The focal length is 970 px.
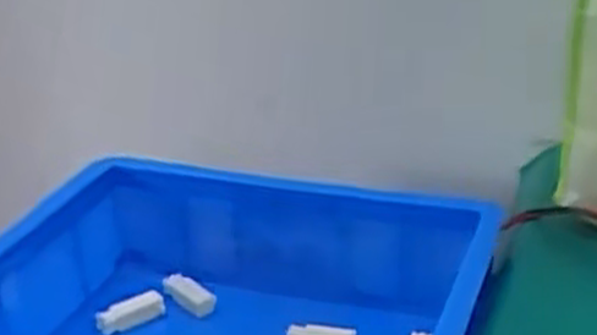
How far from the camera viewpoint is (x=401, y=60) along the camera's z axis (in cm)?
72.7

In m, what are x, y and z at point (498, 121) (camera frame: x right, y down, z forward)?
(0.183, -0.042, 0.873)

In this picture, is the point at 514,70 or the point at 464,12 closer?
the point at 464,12

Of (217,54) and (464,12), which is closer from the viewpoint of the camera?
(464,12)

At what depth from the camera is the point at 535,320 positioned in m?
0.793

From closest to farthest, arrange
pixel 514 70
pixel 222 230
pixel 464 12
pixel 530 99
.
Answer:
pixel 464 12, pixel 514 70, pixel 530 99, pixel 222 230

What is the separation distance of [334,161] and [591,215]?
0.294 m

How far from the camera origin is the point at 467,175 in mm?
1032

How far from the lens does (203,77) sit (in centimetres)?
98.3

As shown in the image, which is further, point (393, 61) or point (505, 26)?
point (393, 61)

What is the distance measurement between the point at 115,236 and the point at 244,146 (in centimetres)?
17.3

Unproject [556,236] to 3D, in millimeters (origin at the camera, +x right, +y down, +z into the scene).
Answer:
(244, 66, 897)

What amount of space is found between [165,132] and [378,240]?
327 mm

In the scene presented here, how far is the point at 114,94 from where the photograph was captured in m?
1.100

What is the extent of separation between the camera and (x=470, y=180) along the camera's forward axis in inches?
41.18

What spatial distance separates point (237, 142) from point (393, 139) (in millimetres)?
214

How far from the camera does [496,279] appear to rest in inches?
35.19

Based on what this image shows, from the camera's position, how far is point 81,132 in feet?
3.992

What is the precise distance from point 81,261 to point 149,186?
0.101 meters

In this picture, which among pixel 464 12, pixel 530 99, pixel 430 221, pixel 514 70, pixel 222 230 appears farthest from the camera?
pixel 222 230

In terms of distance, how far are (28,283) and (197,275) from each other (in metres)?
0.172

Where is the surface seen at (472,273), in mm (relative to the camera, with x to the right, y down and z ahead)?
(163, 100, 896)

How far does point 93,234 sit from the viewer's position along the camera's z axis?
102.0 cm
